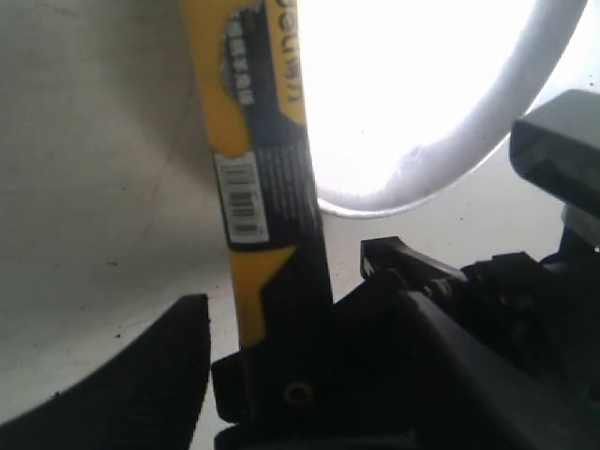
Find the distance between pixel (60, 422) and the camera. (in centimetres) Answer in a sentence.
The camera is separated from pixel (60, 422) by 6.5cm.
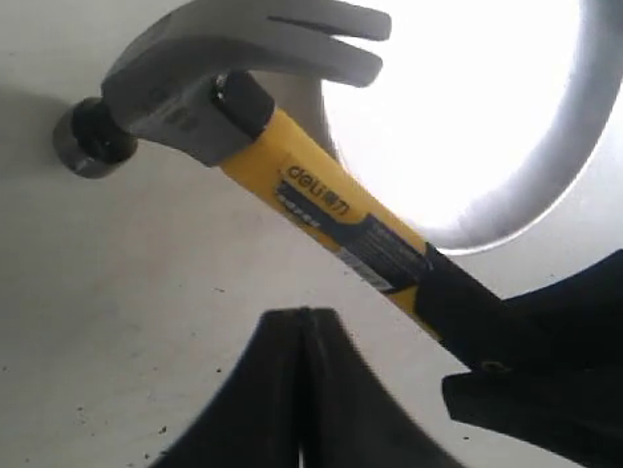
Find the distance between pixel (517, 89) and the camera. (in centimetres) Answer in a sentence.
The camera is separated from pixel (517, 89) by 32.0cm.
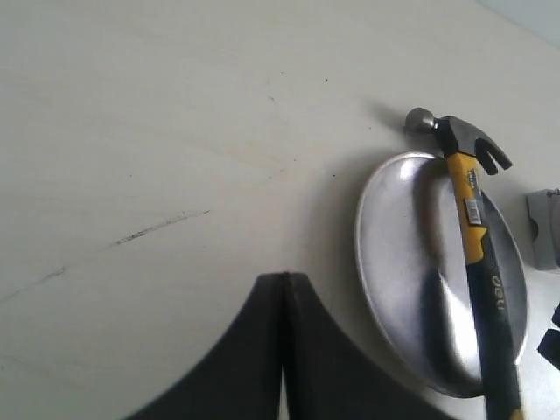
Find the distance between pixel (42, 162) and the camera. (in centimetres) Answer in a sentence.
The camera is separated from pixel (42, 162) by 24.9cm.
